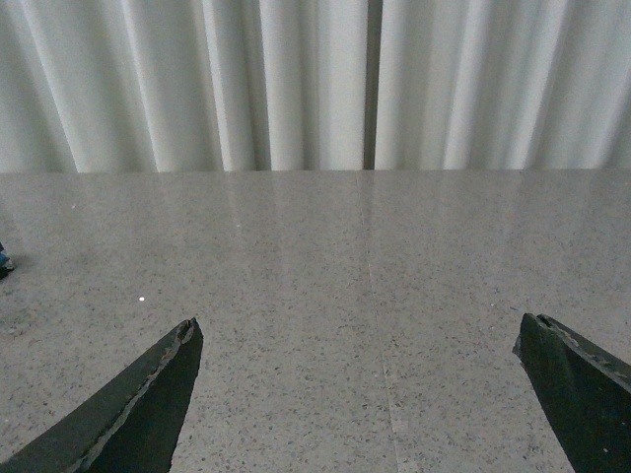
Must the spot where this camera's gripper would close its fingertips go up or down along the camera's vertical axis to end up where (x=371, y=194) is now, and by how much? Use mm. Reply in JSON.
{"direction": "up", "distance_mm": 92}

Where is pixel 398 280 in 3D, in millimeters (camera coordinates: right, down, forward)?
(84, 40, 400)

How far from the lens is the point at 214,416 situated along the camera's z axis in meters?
0.27

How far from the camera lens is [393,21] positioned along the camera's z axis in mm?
566

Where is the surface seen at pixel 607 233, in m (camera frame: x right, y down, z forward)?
(0.361, -0.010, 0.481)

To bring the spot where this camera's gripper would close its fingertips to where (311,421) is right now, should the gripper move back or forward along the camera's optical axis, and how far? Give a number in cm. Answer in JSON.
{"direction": "forward", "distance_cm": 16.1}

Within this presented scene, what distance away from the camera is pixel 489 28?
57.3 cm

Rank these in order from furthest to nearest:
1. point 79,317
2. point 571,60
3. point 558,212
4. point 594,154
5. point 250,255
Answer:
1. point 594,154
2. point 571,60
3. point 558,212
4. point 250,255
5. point 79,317

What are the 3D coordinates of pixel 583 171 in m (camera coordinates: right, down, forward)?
(0.457, -0.118, 0.664)

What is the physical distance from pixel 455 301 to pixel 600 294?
143mm

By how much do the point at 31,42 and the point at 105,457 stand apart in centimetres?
77.9

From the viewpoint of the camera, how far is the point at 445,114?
0.65 m

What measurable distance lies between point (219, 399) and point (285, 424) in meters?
0.05

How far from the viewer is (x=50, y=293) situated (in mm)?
387

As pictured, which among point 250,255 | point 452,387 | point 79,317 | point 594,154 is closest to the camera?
point 452,387

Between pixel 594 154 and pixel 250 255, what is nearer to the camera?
pixel 250 255

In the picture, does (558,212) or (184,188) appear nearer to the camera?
(558,212)

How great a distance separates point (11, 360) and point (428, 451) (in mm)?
323

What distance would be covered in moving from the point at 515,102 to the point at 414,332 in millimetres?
503

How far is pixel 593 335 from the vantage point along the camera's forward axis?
32.8 centimetres

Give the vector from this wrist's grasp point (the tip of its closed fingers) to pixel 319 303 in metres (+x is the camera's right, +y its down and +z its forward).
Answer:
(-0.004, 0.036, 0.269)

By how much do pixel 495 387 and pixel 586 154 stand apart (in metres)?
0.58

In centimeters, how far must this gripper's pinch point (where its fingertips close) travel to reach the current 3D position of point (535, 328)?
4.6

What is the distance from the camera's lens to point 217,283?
0.40 m

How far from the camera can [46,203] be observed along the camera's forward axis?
0.58 m

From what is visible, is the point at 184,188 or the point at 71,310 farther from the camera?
the point at 184,188

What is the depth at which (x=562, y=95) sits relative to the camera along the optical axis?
63.9cm
